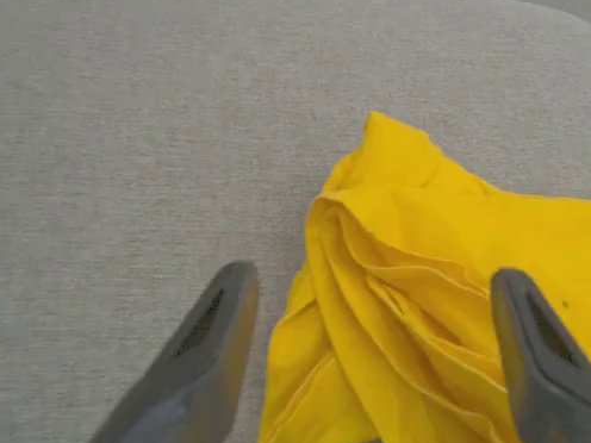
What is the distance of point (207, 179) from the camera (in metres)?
0.255

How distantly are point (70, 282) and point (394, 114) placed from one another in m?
0.167

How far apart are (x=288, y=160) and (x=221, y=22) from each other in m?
0.110

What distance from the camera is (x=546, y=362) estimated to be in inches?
3.24

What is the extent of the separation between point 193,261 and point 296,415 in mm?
80

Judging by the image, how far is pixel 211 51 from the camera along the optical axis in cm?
31.0

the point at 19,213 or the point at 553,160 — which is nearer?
the point at 19,213

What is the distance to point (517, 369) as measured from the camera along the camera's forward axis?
0.287 feet

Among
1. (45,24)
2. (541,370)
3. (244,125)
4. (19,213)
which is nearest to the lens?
(541,370)

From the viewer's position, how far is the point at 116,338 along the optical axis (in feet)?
0.689

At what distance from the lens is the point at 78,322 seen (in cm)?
21.2

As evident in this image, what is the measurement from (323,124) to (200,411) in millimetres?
213

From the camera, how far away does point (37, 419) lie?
0.631 feet

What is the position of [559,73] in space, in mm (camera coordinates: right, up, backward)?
(156, 87, -335)

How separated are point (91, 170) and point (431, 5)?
239 mm

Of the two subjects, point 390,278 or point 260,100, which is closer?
point 390,278

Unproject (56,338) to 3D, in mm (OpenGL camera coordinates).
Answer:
(-81, -40, -208)

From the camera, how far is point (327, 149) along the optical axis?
10.74 inches

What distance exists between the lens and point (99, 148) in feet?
0.855

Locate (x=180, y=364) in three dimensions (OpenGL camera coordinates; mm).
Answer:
(-17, -21, -89)

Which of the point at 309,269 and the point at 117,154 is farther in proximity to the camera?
the point at 117,154

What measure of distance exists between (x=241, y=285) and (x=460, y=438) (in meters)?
0.093

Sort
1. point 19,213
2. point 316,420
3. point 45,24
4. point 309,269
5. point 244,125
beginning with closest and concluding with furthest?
point 316,420 < point 309,269 < point 19,213 < point 244,125 < point 45,24
